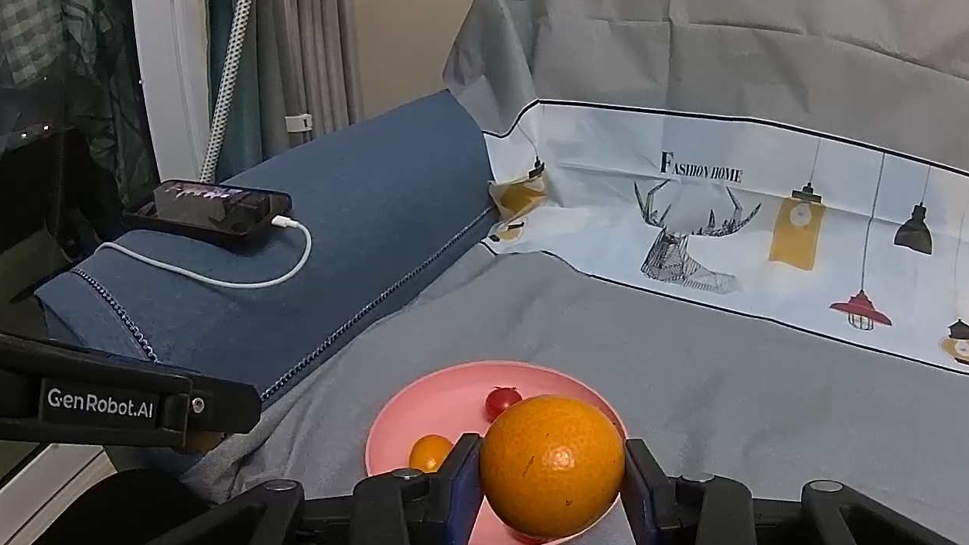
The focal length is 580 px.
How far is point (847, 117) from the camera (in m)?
0.628
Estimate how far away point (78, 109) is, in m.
1.231
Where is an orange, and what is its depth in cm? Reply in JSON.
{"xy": [552, 465], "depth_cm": 12.0}
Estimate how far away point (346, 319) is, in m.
0.517
